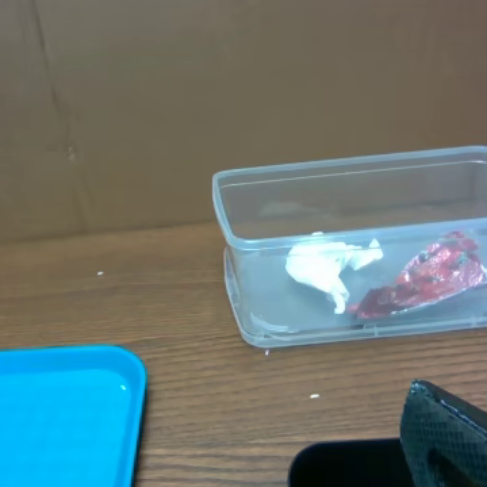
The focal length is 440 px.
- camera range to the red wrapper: 37 centimeters
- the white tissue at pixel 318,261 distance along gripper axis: 24 centimeters
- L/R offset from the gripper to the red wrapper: 21 centimeters right
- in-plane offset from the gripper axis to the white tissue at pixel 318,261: 10 centimeters right and 9 centimeters down
